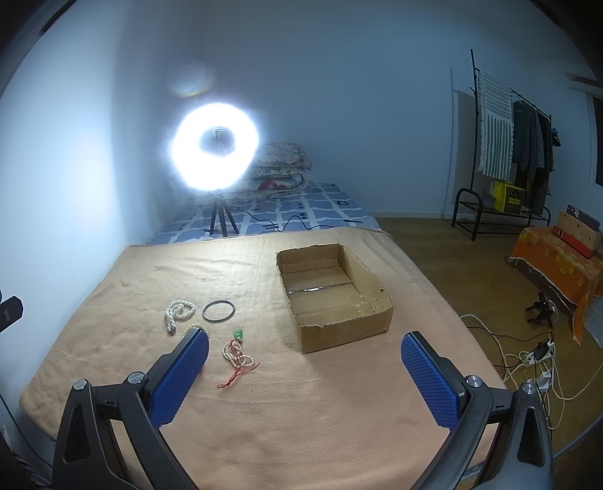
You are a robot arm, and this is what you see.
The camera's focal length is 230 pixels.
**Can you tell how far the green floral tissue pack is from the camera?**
I can't find the green floral tissue pack in this picture.

